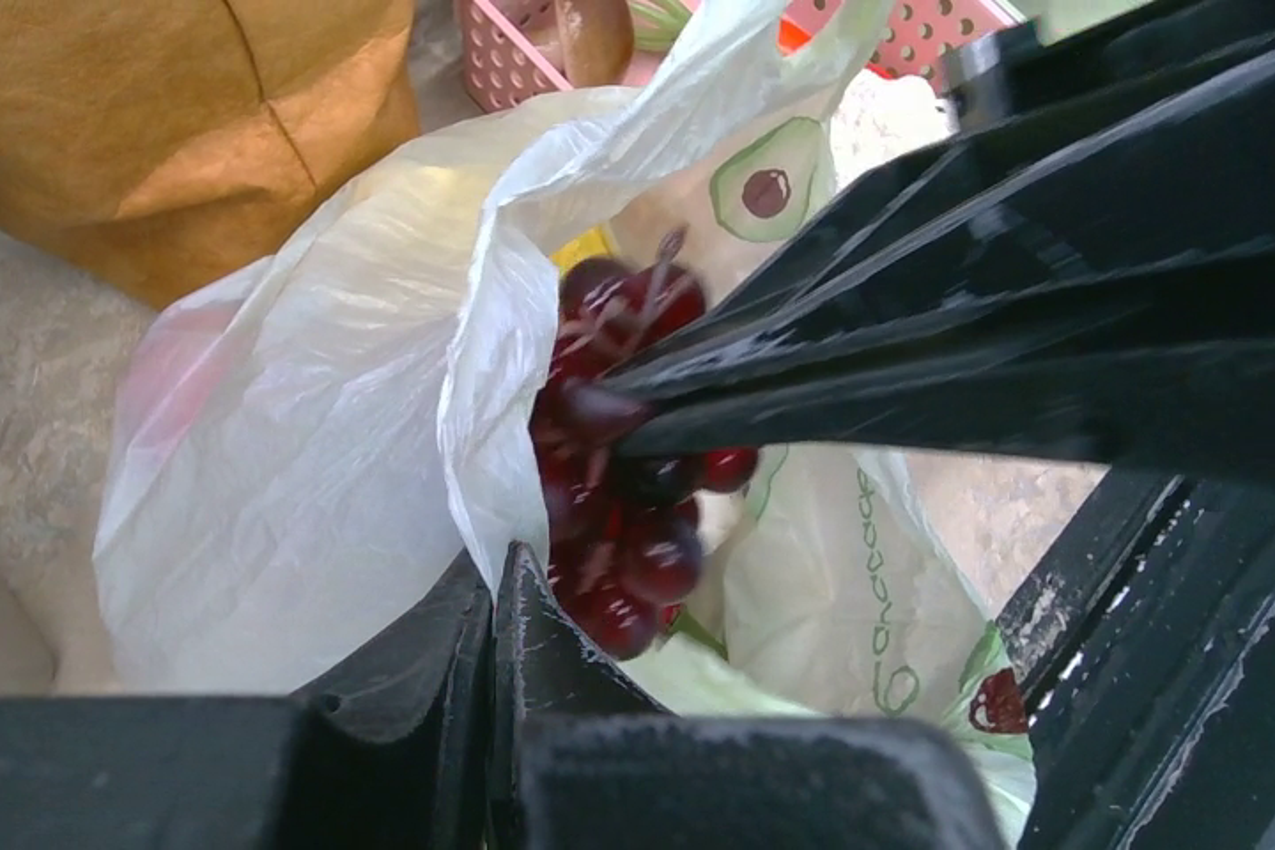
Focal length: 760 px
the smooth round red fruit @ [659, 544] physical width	0.7 in
